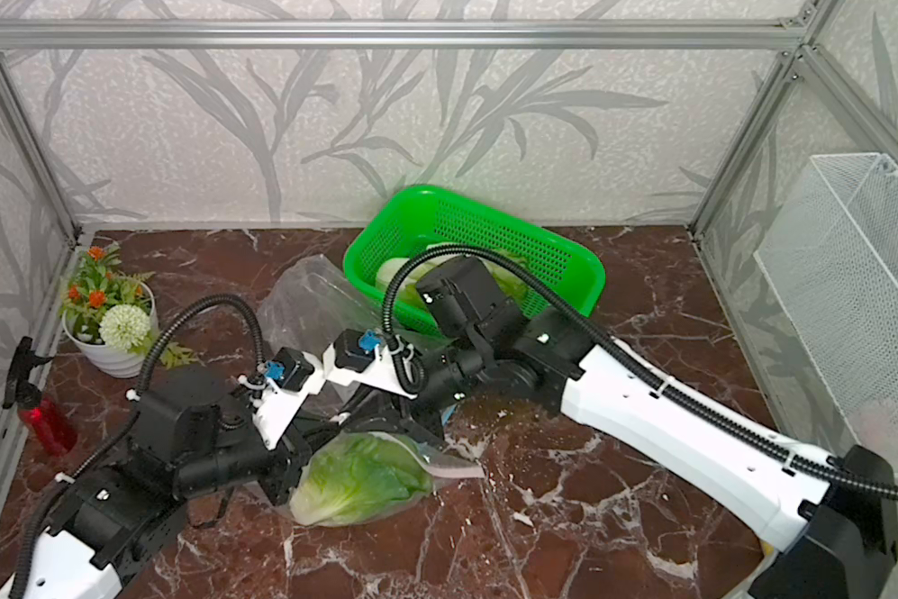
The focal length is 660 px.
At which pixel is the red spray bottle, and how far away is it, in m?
(55, 433), 0.916 m
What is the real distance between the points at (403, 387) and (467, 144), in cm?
64.1
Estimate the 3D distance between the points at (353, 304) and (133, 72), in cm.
49.6
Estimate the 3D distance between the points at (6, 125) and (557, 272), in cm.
92.2
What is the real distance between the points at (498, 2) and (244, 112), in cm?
42.6
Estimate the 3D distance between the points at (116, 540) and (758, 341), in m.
1.055
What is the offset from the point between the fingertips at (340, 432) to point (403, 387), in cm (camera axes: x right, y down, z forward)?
6.1, -6.2, -9.2
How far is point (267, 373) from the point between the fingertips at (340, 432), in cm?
15.1
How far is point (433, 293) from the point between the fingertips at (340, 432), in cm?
20.4
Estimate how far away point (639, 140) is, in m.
1.139
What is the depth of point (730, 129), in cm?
111.6
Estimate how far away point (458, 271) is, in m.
0.589
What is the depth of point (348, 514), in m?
0.803
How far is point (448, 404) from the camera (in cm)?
64.6
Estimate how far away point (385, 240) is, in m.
1.145
